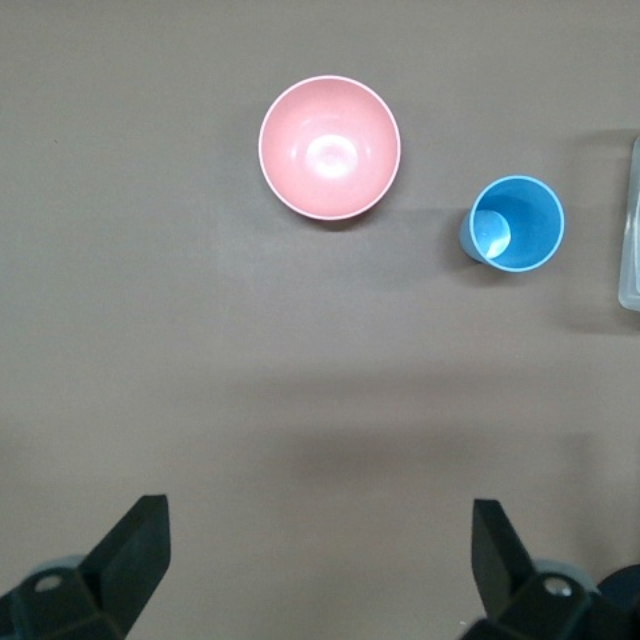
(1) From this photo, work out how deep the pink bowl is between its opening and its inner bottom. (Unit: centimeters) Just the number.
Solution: 3.8
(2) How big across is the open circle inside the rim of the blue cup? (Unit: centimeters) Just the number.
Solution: 7.6
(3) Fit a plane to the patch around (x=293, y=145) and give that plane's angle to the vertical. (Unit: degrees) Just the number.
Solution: 55
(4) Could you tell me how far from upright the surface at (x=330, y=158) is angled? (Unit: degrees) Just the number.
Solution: 87
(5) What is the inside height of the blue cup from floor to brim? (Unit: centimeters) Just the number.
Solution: 10.1
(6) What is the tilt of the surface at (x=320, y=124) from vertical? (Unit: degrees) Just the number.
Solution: 62
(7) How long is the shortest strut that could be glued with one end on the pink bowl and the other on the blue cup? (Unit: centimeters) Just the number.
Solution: 7.7
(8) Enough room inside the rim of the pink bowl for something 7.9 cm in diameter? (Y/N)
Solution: Y
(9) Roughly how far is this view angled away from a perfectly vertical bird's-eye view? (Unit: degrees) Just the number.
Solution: 5
